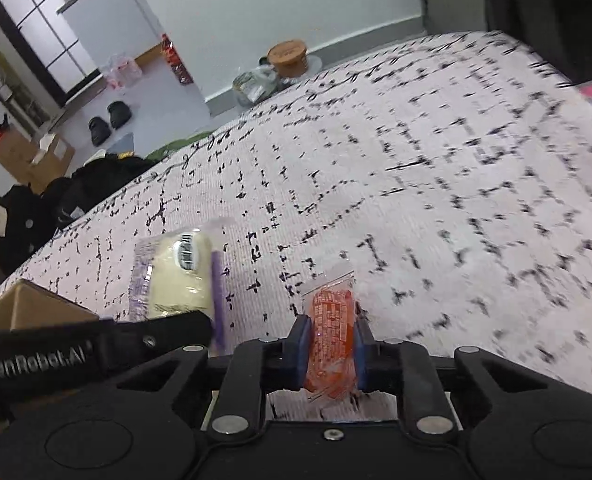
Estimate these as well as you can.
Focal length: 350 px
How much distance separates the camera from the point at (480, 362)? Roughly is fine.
3 inches
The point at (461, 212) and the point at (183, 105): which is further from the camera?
the point at (183, 105)
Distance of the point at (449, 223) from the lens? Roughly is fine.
7 inches
